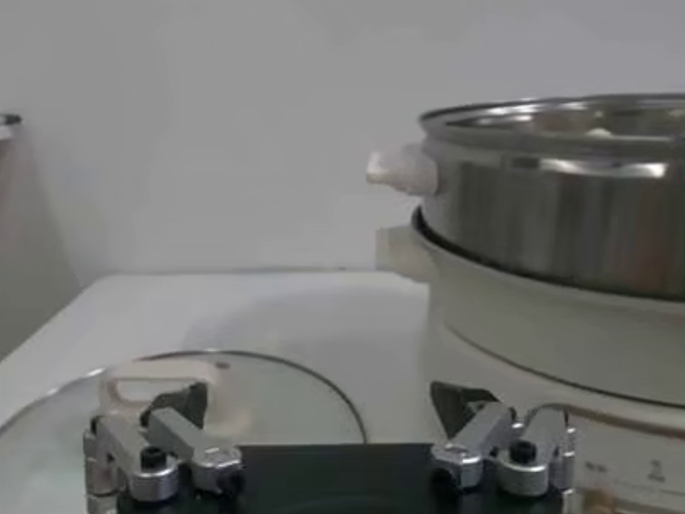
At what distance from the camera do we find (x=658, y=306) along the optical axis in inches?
10.43

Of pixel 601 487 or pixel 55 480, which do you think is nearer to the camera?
pixel 601 487

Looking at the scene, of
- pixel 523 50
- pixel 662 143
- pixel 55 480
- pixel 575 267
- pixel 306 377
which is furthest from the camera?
pixel 523 50

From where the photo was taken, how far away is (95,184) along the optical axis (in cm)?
70.8

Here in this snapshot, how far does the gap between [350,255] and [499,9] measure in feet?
1.090

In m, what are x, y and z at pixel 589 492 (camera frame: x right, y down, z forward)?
(0.132, 0.127, 0.309)

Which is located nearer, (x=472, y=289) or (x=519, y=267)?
(x=519, y=267)

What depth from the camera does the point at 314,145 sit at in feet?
2.257

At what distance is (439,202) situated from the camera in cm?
35.5

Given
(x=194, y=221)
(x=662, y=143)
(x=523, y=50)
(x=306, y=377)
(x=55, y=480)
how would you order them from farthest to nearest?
(x=194, y=221)
(x=523, y=50)
(x=306, y=377)
(x=55, y=480)
(x=662, y=143)

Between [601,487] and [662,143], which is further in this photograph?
[601,487]

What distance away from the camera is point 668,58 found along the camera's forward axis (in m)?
0.646

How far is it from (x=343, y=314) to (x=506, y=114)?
10.32 inches

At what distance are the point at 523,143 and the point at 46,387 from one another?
434 mm

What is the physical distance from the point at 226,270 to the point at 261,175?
5.49 inches

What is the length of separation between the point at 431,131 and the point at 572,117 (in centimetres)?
18.8

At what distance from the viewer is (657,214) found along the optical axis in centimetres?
25.6

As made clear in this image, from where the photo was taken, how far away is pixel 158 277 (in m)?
0.725

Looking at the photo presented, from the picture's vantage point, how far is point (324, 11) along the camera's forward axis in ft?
2.091

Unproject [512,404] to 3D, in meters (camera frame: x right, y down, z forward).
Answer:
(0.097, 0.085, 0.329)

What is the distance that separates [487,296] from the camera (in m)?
0.326

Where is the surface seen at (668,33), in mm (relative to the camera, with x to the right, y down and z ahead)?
(353, -243, 637)

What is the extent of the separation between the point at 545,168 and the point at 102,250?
629mm
